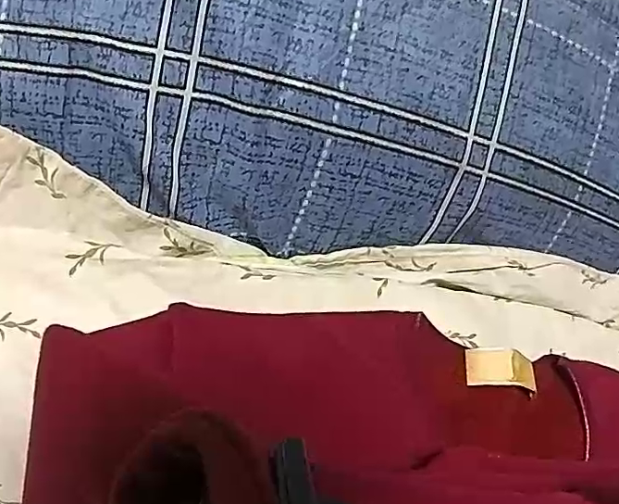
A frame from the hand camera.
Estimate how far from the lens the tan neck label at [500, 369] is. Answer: It's roughly 255 mm from the lens.
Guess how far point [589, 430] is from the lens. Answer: 251 mm.
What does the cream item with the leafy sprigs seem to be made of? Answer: Woven fabric
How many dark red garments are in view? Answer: There is one dark red garment.
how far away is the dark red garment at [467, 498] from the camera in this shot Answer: Looks like 168 mm.
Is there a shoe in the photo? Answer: No, there isn't.
